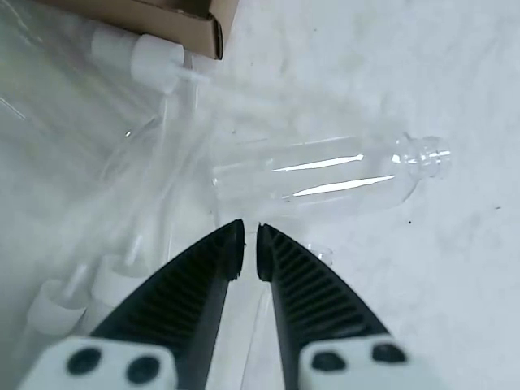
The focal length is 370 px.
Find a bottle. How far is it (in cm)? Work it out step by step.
Position in the image: (345, 175)
Edges: (215, 186), (445, 167)
Size in the image = √((445 − 215)² + (186 − 167)²) = 231 px
Actual size ≈ 13.0 cm
Depth = focal length × actual size / size in the image = 370 × 13.0 / 231 = 20.8 cm
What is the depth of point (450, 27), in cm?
20.7
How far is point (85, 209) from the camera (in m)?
0.186
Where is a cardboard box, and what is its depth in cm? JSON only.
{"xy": [197, 24], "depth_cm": 14.7}
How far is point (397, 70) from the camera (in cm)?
20.5
